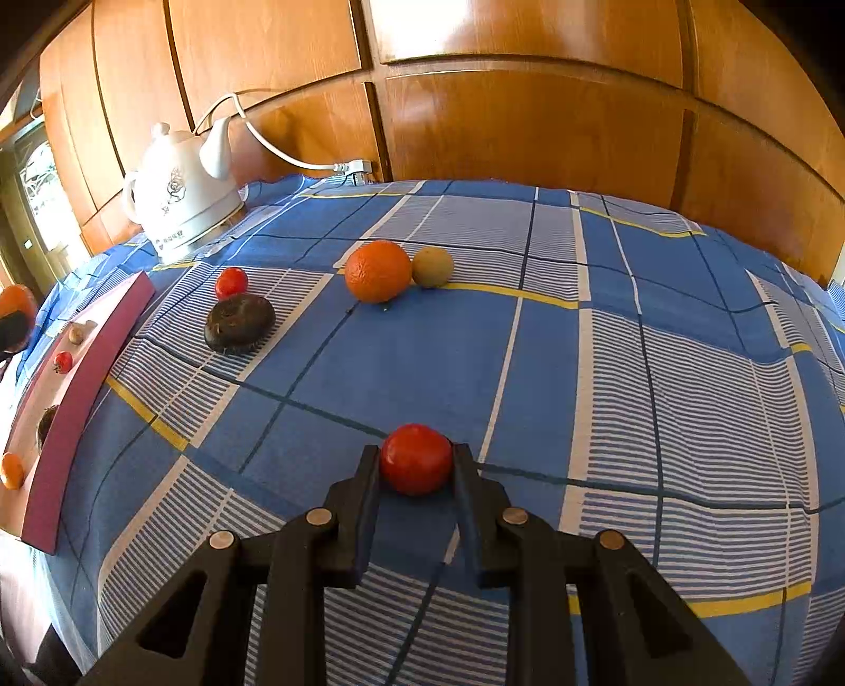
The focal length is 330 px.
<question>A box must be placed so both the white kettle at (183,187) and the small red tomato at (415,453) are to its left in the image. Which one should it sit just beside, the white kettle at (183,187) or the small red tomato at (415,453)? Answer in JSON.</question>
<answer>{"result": "the small red tomato"}</answer>
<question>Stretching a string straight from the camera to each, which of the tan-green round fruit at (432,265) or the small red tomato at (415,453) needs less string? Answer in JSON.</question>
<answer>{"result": "the small red tomato"}</answer>
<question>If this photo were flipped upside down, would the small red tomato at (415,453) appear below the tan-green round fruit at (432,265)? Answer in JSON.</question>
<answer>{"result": "no"}</answer>
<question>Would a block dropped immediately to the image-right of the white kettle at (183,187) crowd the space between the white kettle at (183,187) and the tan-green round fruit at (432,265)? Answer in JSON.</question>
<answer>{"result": "yes"}</answer>
